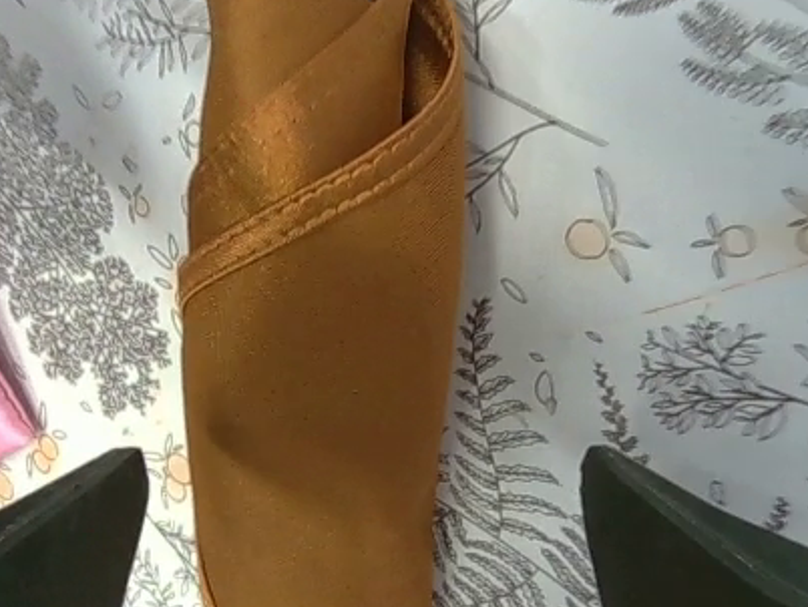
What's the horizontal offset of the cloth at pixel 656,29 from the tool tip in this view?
Should be 5.4 cm to the right.
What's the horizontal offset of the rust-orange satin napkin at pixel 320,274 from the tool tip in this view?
Should be 0.8 cm to the left.
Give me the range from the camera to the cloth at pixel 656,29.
Roughly 14.3 cm from the viewpoint.
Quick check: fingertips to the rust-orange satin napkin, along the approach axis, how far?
2.6 cm.
